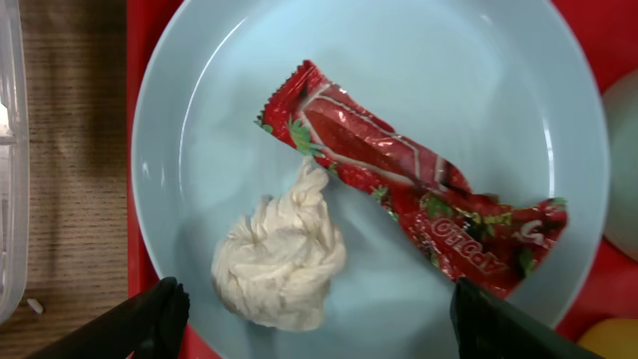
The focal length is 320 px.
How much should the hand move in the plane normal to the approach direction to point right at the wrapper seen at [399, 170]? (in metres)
0.029 metres to the right, 0.025 metres up
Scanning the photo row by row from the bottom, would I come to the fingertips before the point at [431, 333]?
No
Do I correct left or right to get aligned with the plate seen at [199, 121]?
Left
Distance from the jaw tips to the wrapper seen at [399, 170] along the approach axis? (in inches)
Roughly 1.3 inches
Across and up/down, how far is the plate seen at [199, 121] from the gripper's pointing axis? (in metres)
0.044 metres to the left, 0.039 metres up
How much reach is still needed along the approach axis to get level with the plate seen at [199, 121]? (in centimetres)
Roughly 4.6 centimetres
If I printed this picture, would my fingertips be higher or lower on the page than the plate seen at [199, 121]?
Lower
